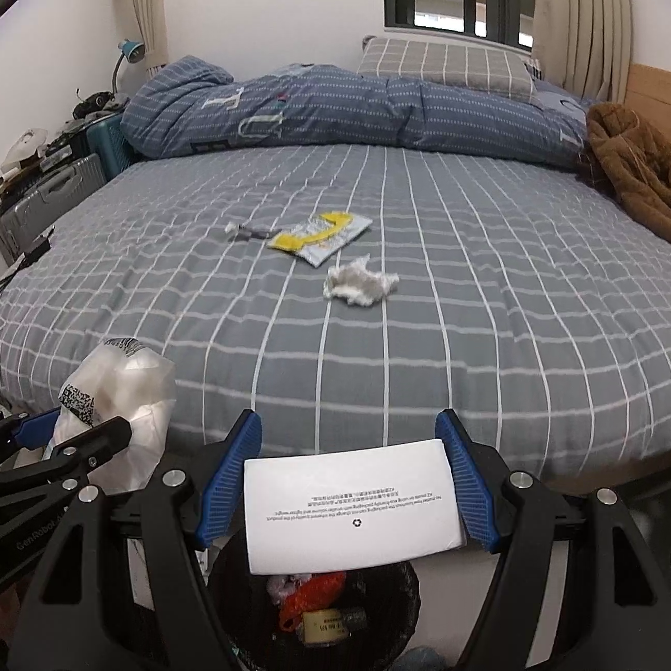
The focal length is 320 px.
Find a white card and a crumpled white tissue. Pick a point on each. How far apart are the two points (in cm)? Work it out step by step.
White card: at (351, 509), depth ~ 8.4 cm
Crumpled white tissue: at (359, 282), depth ~ 27.1 cm
Gap across the image ~ 9.8 cm
Depth gap = 27.1 - 8.4 = 18.7 cm
Distance = sqrt(gap across the image**2 + depth gap**2) = sqrt(9.8**2 + 18.7**2) = 21.1 cm
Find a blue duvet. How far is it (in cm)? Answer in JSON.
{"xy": [344, 114], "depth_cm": 72.1}
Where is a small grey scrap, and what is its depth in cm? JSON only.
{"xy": [251, 230], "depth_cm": 39.5}
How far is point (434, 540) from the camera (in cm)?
7.6
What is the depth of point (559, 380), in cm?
23.2
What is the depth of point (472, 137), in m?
0.72
